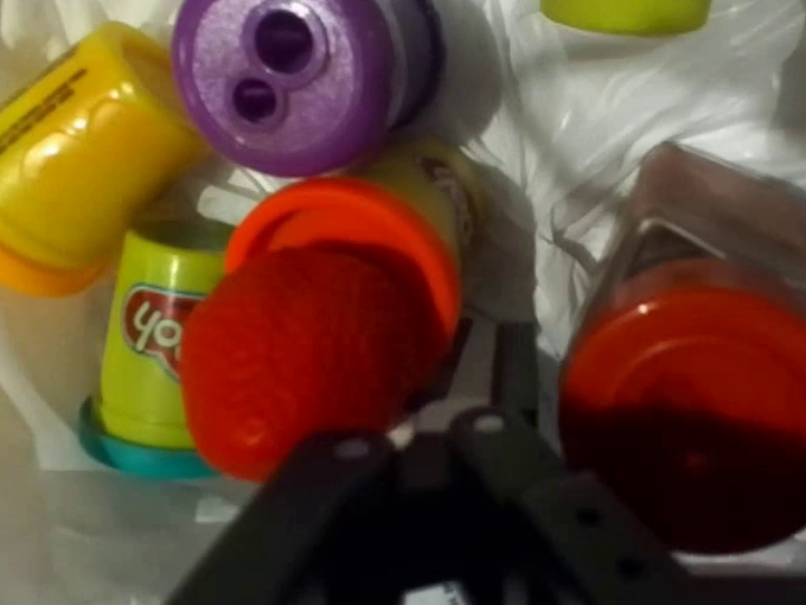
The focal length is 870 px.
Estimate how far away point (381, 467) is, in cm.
11.2
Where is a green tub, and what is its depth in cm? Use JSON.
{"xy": [147, 344], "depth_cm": 20.7}
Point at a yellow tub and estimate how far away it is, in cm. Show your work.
Pixel: (69, 148)
Edge pixels: (17, 93), (116, 249)
Apparent size = √((116 - 17)² + (249 - 93)²) = 185 px
Physical size ≈ 4.1 cm
Distance from the camera = focal length × physical size / apparent size = 870 × 4.1 / 185 = 19.3 cm
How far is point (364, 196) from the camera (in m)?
0.169
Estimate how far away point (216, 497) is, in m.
0.218
